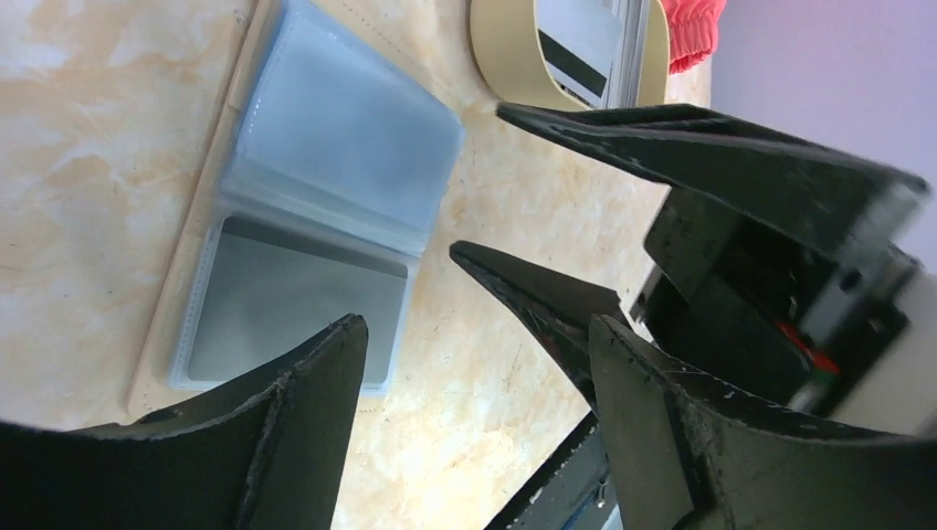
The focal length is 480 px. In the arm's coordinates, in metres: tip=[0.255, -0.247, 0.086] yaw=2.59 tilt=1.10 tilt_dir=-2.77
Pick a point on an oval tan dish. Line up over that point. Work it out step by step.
Oval tan dish: at (502, 21)
Going straight down, the gripper lands at: (337, 302)
Error right in the image: about 0.070 m
Error up in the image: about 0.127 m
Image right, in the arm's axes = (cos(yaw), sin(yaw)) = (cos(2.59), sin(2.59)) = (-0.852, 0.524)
Image up, in the arm's axes = (-sin(yaw), cos(yaw)) = (-0.524, -0.852)
Move = error right * image right + error up * image up = 0.070 * (-0.852, 0.524) + 0.127 * (-0.524, -0.852) = (-0.126, -0.072) m
Goal = tip + move = (0.255, -0.247) + (-0.126, -0.072) = (0.129, -0.319) m
Distance to move = sqrt((-0.126)^2 + (-0.072)^2) = 0.145 m
Lined up before moving (within 0.02 m)? 0.145 >= 0.02, so no
